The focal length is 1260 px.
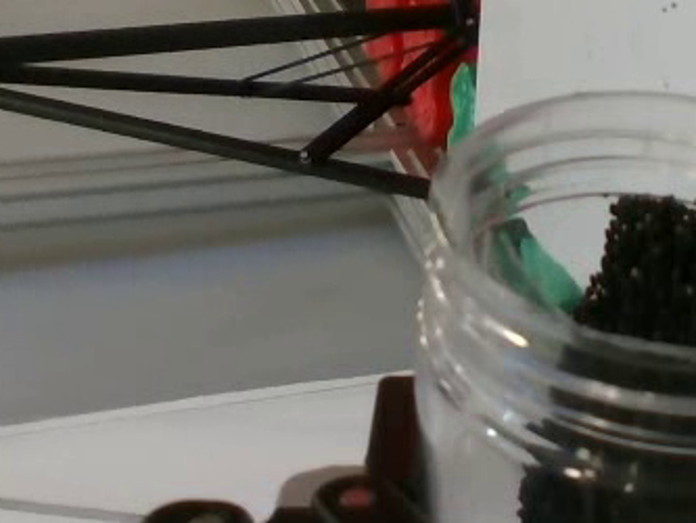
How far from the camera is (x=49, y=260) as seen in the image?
1.183 meters

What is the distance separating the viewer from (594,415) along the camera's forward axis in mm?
140

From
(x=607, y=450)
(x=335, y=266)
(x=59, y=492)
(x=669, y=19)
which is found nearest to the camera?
(x=607, y=450)

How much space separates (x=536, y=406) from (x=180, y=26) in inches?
34.23

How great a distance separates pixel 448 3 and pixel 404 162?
216 mm

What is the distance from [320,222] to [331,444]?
1.090 ft

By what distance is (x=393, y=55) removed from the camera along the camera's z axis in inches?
50.80

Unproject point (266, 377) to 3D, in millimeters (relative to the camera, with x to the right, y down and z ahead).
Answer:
(-66, 94, 1032)

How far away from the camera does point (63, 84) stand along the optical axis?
101.8 cm

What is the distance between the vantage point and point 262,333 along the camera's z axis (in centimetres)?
108.3

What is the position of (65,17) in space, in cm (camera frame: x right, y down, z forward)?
(-39.9, -34.5, 178.8)

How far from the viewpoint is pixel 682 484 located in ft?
0.458

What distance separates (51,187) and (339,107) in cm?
34.6

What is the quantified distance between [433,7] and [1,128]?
0.610m

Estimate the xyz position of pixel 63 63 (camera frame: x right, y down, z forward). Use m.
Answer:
(-0.350, -0.244, 1.560)

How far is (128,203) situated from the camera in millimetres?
1192

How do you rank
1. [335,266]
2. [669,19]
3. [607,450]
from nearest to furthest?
[607,450] → [669,19] → [335,266]

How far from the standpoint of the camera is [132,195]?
3.907 feet

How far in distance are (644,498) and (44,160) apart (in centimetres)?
110.8

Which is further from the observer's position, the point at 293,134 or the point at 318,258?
the point at 293,134

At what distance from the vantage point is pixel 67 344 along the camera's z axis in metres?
1.072

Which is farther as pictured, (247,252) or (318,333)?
(247,252)

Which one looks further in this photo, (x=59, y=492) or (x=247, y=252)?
(x=247, y=252)
